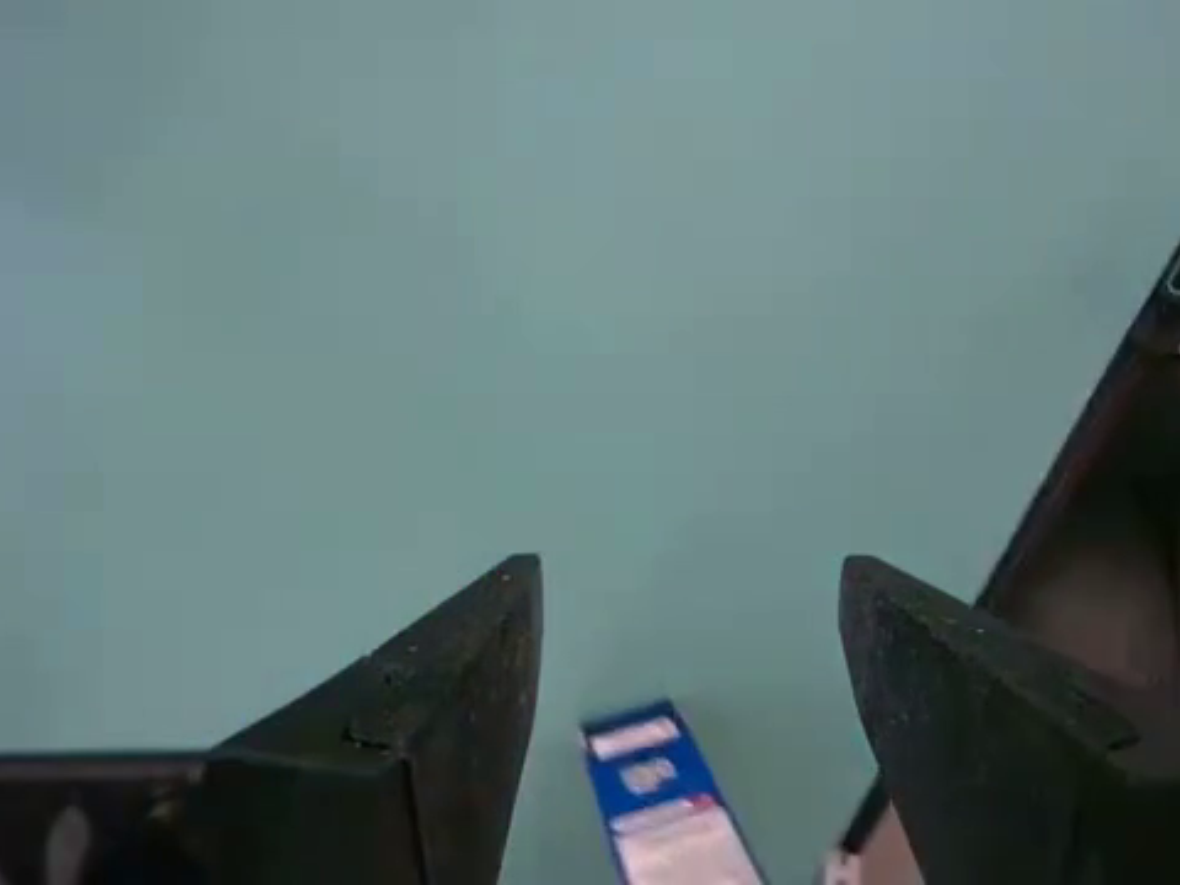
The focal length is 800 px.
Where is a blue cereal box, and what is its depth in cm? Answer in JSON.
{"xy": [677, 844], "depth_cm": 25.8}
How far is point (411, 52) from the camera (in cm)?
26.6
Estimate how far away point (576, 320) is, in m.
0.298
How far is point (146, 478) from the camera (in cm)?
27.5
